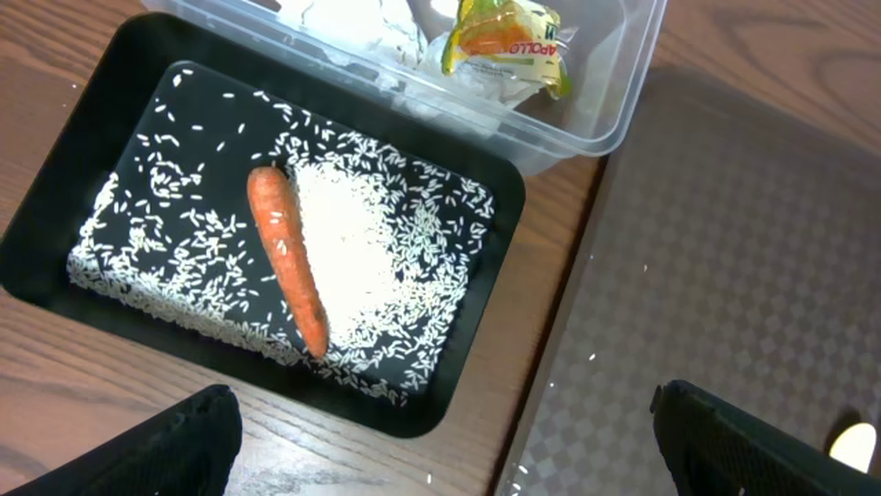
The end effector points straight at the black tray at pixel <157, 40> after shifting 185 millimetres to the left and 67 millimetres up.
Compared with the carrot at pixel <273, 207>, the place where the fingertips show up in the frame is lower.
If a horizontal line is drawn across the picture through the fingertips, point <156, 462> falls below it.
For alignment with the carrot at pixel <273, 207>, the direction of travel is left.
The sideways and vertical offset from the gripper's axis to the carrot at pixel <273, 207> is 107 millimetres to the left and 28 millimetres down.
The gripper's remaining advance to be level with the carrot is 193 millimetres.
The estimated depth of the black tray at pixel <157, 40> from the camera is 287 millimetres.
